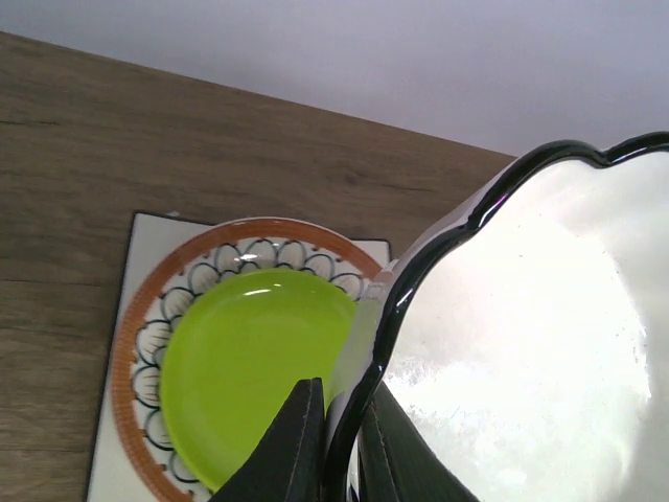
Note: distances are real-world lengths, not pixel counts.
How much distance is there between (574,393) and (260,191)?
30.9 cm

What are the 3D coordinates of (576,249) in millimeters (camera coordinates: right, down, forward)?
(75, -2, 128)

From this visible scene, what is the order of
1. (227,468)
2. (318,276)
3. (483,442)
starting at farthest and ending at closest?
(318,276)
(227,468)
(483,442)

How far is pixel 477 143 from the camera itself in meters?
0.53

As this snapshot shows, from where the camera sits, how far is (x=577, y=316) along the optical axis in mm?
133

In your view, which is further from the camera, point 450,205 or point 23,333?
point 450,205

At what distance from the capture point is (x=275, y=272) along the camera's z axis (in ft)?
0.97

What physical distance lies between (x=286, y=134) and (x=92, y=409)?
0.975ft

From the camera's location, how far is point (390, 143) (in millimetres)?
475

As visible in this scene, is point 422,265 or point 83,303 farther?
point 83,303

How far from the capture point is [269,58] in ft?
1.31

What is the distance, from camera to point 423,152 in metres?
0.49

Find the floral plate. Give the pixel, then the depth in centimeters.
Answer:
[146,335], 25.0 centimeters

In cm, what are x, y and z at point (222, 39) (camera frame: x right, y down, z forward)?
(-10.9, -20.1, 37.9)

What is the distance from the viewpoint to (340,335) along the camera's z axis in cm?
30.3

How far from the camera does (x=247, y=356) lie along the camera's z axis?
0.28m

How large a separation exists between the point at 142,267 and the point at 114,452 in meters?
0.12

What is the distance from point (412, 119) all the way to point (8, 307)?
1.385ft
